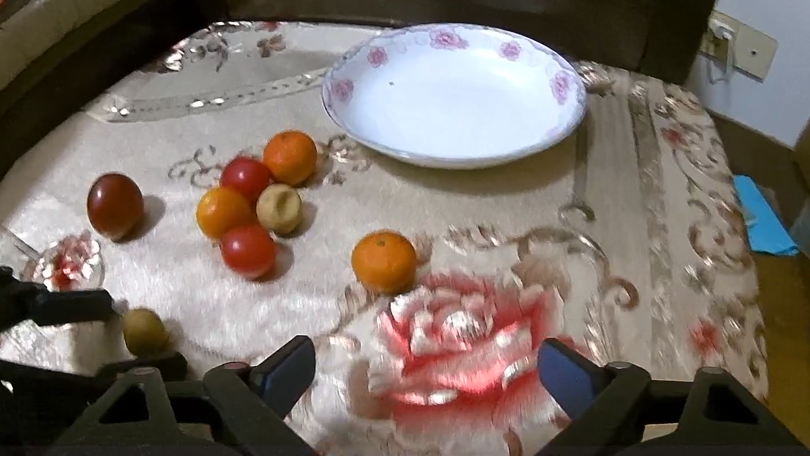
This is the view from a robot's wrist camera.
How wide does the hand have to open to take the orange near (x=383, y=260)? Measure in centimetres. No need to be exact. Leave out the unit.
3
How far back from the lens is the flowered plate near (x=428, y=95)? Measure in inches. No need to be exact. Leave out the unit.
12
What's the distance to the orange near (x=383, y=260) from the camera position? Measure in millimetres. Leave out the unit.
197
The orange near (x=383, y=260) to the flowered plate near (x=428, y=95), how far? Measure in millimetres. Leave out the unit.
164
